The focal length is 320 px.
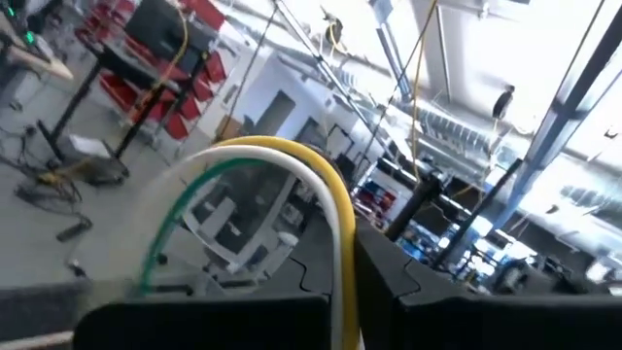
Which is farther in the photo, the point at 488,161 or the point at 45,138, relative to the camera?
the point at 488,161

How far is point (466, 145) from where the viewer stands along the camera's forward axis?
3.920 m

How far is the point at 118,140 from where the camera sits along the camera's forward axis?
3050 millimetres

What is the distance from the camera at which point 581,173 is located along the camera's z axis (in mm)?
3261

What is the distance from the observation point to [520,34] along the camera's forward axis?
258.9cm

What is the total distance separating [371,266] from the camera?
72 mm

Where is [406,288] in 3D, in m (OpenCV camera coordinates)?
(0.018, 0.021, 0.061)

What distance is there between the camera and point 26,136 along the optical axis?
2.304 meters

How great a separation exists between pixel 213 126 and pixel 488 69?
3253 millimetres

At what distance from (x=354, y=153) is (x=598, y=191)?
2683 millimetres

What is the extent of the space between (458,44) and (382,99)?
1262mm

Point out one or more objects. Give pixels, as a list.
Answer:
- cables (320, 190)

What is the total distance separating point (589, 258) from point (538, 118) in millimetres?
1761

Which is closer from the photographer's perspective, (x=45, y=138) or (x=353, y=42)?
(x=45, y=138)

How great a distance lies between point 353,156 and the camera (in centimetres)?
442.1

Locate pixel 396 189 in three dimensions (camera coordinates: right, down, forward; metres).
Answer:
(1.026, 0.137, 3.917)

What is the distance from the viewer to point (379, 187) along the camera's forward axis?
12.973 ft

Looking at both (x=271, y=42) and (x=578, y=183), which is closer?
(x=578, y=183)
